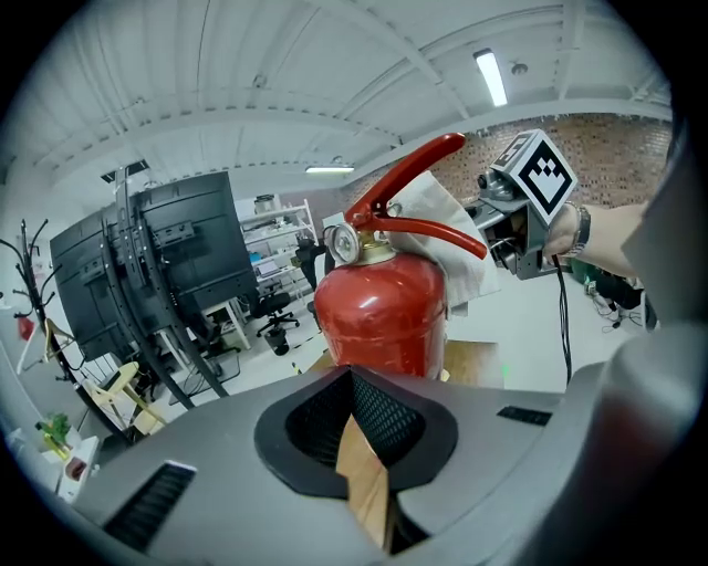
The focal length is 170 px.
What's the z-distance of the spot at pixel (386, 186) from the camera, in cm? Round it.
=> Roughly 10cm.
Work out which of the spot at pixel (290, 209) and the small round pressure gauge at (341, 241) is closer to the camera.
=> It's the small round pressure gauge at (341, 241).
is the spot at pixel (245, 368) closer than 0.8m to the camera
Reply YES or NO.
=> NO
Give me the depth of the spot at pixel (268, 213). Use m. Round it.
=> Somewhere near 2.87m.
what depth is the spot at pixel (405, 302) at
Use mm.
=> I'd estimate 106mm.
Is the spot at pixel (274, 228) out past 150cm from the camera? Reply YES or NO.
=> YES
